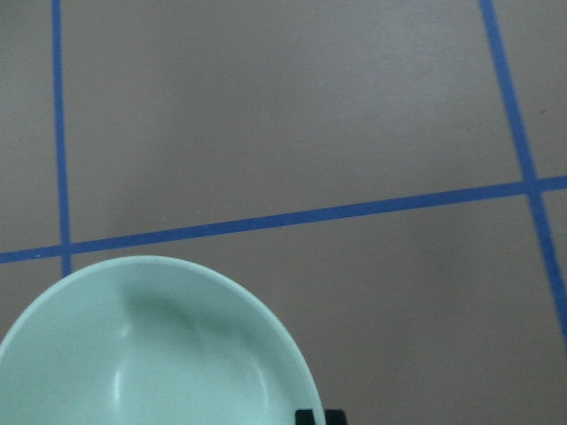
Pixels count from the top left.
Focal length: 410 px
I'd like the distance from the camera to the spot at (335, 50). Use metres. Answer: 0.350m.
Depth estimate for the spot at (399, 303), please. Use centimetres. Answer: 31.1cm.
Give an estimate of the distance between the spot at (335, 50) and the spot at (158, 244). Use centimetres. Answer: 22.7cm.
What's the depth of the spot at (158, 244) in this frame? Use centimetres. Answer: 35.6cm.
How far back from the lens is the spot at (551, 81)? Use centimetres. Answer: 31.3cm.
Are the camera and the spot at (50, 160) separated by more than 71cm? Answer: No.
